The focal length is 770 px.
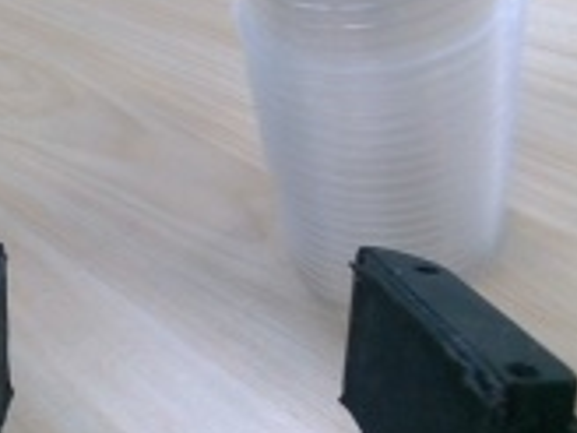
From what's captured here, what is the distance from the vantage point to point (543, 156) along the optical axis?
286 mm

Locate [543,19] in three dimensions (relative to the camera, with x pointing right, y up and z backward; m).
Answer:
(0.097, 0.078, -0.339)

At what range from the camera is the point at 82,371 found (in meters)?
0.247

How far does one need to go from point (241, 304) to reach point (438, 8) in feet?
0.386

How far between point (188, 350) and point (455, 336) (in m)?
0.175

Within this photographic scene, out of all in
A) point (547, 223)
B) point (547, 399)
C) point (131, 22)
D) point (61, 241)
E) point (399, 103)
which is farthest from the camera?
point (131, 22)

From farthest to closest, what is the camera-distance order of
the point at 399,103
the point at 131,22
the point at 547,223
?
the point at 131,22
the point at 547,223
the point at 399,103

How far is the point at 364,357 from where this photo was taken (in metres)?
0.101

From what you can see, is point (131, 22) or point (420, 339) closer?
point (420, 339)

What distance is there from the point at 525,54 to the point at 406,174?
0.138 metres

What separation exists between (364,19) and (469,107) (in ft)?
0.137

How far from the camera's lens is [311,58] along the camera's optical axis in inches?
7.57

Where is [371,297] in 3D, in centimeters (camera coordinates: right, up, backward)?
(1.0, -1.0, -9.9)

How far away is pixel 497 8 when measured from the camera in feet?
0.636

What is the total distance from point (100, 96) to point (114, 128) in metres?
0.028

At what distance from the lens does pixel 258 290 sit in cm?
26.3

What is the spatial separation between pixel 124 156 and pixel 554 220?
0.162 metres

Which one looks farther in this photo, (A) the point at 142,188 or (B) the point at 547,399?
(A) the point at 142,188

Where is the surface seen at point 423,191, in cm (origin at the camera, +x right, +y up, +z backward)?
(3.4, 0.6, -21.9)

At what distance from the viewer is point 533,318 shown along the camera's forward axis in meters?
0.242

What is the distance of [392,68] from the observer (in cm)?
18.7

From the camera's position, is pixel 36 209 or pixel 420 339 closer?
pixel 420 339

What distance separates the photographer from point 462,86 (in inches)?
7.87
